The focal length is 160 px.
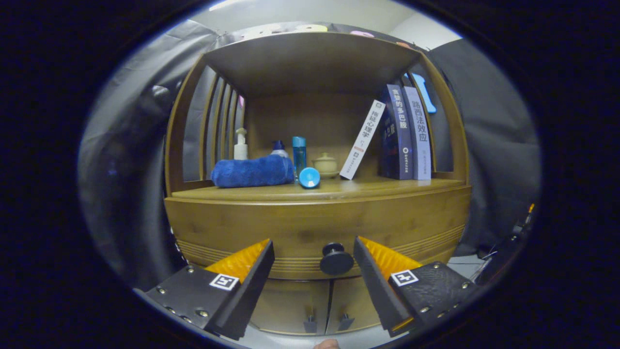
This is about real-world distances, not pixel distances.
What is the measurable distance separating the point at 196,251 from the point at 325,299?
0.232 meters

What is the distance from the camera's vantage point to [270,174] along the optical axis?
0.303 meters

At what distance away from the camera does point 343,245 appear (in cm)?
18.6

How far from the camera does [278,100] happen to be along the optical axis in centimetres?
52.1

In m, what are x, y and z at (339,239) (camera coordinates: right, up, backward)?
(0.032, -0.084, -0.186)

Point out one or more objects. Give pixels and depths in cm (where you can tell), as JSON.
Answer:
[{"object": "small lidded pot", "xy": [325, 165], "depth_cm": 43.8}, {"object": "countertop", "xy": [378, 187]}, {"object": "rolled blue towel", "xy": [252, 172], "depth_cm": 28.4}, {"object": "blue round cap", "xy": [308, 178], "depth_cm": 23.1}, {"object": "round dark knob", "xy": [336, 259], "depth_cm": 15.7}, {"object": "pump bottle", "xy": [240, 145], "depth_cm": 43.4}]

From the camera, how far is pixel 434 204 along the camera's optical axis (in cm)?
18.6

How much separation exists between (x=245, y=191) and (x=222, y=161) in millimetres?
112

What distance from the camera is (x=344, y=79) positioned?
416 mm

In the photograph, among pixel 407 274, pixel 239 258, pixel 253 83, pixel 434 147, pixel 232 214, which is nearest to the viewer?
pixel 407 274

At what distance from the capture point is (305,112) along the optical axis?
530 mm

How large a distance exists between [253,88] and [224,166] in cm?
37.6

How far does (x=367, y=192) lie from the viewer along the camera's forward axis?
0.196 metres

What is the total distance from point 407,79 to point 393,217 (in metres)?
0.453

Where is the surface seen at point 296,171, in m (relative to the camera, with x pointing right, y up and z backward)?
(-0.051, 0.031, -0.464)

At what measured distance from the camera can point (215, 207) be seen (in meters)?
0.177

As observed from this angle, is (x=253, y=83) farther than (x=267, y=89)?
No

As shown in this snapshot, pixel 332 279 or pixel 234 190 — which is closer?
pixel 332 279
